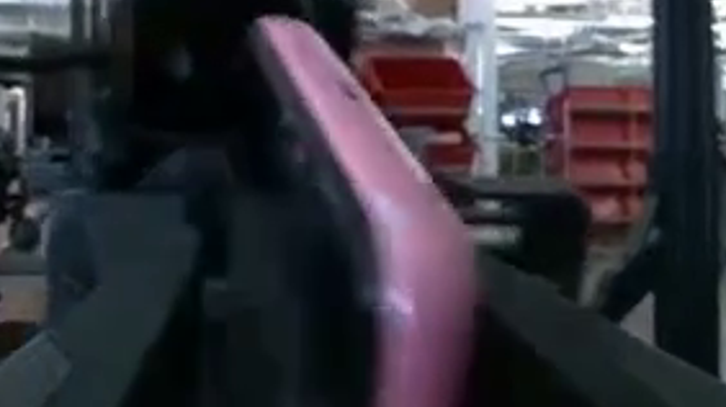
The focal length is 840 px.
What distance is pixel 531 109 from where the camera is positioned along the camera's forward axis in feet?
16.493

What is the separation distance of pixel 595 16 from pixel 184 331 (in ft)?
17.381

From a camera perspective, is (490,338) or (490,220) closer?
(490,338)

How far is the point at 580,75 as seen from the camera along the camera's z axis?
510.5 centimetres

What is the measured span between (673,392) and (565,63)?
5.209 m

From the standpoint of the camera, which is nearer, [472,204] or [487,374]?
[487,374]

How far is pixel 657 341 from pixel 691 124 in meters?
0.152

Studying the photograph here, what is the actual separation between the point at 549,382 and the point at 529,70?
5099mm

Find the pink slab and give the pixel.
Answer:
(395,294)

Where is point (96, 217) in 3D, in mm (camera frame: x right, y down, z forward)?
(-62, 3, 189)

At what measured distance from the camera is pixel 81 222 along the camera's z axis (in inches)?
7.44

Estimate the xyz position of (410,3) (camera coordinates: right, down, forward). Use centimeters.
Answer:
(26.0, -112.0, 468.2)

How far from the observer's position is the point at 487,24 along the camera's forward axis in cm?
484.2

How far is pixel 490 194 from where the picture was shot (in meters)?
0.228

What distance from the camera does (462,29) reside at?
481.4 cm

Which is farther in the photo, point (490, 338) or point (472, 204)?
point (472, 204)

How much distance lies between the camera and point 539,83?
16.551ft

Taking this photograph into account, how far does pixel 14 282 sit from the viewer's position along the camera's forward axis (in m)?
0.208
